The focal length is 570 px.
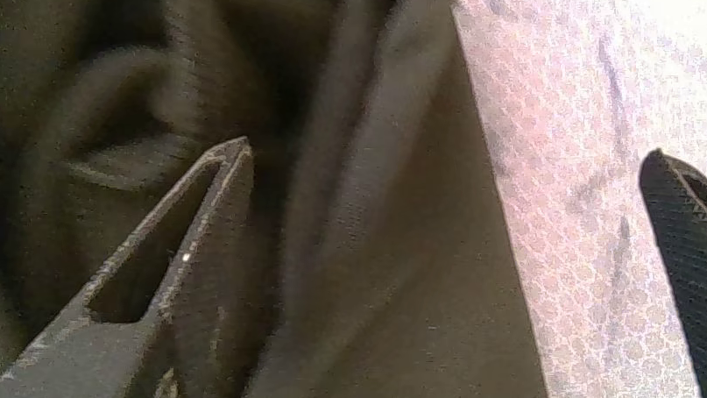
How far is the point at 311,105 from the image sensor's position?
17.1cm

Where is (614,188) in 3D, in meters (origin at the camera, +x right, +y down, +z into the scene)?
(0.094, -0.004, 0.195)

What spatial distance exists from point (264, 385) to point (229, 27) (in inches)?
3.77

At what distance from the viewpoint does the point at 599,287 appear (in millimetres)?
185

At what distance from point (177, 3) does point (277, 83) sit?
0.036m

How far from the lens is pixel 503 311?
0.160 m

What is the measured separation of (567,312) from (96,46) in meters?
0.172

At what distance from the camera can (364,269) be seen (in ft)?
0.521

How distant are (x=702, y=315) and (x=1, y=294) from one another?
0.513ft

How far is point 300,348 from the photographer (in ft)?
0.509

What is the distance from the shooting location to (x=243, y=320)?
16.3cm

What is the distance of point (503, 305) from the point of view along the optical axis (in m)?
0.160

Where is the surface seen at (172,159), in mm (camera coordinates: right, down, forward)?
(-45, -10, 144)

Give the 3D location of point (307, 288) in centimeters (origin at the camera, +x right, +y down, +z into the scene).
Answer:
(-1.2, 2.4, 15.7)

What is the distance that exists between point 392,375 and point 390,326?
0.013 m

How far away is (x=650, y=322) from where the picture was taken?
182mm

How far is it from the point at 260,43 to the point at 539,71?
10.7cm

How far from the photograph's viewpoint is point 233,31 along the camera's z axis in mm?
155
